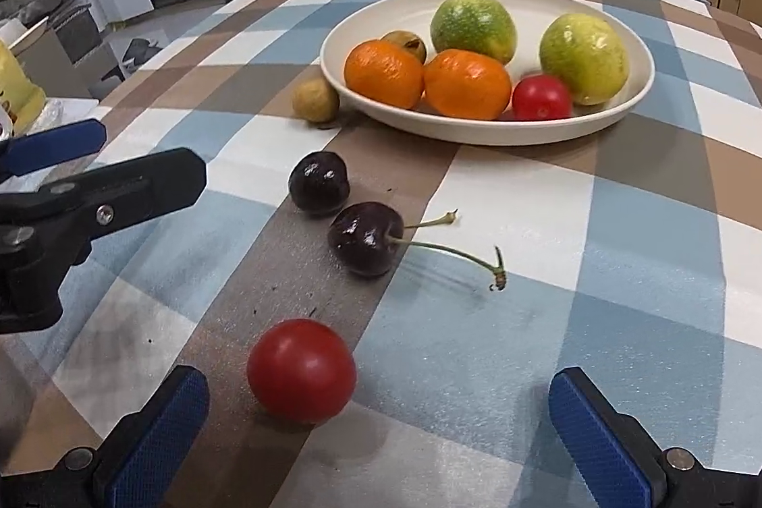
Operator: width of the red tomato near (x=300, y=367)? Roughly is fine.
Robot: 33 millimeters
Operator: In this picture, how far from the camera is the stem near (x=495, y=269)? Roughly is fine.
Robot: 138 millimeters
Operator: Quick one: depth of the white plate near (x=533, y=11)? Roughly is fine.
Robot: 271 millimeters
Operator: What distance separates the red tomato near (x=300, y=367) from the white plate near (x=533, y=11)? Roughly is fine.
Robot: 312 millimeters
